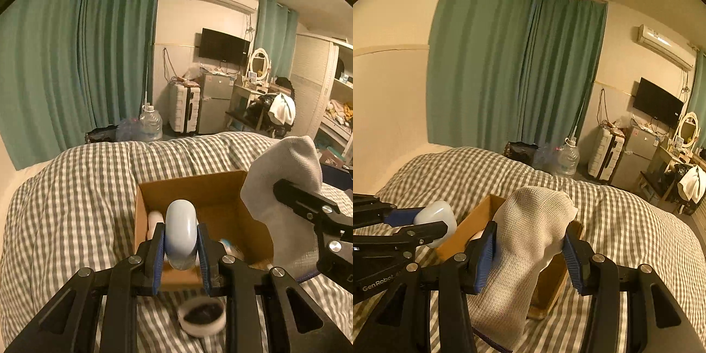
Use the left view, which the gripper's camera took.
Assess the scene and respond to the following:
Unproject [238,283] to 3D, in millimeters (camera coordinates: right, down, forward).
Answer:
(27, 46, 58)

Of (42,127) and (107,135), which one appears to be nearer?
(42,127)

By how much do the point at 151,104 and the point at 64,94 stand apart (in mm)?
1194

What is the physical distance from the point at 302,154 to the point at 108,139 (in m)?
2.05

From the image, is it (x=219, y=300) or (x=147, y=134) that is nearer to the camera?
(x=219, y=300)

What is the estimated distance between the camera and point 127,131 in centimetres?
173.6

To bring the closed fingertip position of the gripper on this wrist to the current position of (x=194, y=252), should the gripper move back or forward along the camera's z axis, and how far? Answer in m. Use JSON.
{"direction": "back", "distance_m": 0.028}

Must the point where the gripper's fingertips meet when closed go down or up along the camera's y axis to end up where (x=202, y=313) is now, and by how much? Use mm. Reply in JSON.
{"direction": "down", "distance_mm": 185}

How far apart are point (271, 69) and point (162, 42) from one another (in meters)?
1.73

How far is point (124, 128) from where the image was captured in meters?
1.75

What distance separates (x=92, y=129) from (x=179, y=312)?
2311 mm

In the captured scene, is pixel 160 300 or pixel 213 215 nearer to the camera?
pixel 160 300

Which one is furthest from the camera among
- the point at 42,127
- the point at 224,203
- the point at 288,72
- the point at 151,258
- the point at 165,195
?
the point at 288,72

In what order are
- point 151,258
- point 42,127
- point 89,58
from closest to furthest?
point 151,258 → point 42,127 → point 89,58

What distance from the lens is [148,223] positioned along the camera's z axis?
0.34m

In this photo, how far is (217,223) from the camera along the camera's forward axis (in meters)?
0.36

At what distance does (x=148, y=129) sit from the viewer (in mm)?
1649

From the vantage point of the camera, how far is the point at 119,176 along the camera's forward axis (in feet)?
1.26

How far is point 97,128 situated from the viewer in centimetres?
209.7

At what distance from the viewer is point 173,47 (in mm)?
1664

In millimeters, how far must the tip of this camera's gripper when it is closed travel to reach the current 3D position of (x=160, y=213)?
257

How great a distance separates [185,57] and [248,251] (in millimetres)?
2263

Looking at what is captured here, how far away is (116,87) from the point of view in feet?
6.13

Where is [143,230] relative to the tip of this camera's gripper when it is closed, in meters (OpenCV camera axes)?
(-0.064, 0.057, 0.166)

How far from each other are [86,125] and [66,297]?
2258mm

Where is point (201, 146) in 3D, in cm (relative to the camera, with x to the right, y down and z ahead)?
(7.3, -8.7, 48.3)

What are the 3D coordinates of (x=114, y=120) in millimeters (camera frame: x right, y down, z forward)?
(-859, -780, 2130)
